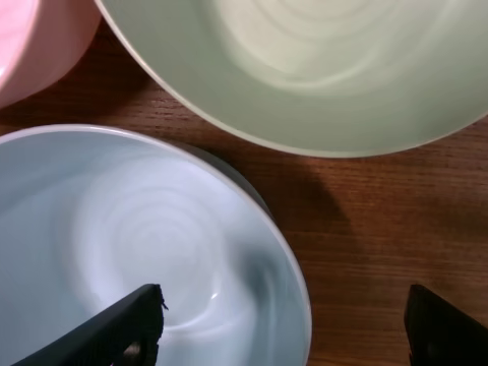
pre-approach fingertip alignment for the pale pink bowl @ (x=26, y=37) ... Left 6 centimetres; up 7 centimetres.
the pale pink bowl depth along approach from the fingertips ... 1 centimetre.
